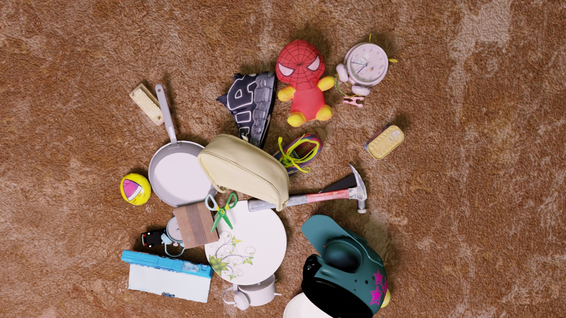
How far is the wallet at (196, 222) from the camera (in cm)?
110.9
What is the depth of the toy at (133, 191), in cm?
112.9
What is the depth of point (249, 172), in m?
0.99
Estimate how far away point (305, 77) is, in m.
0.99
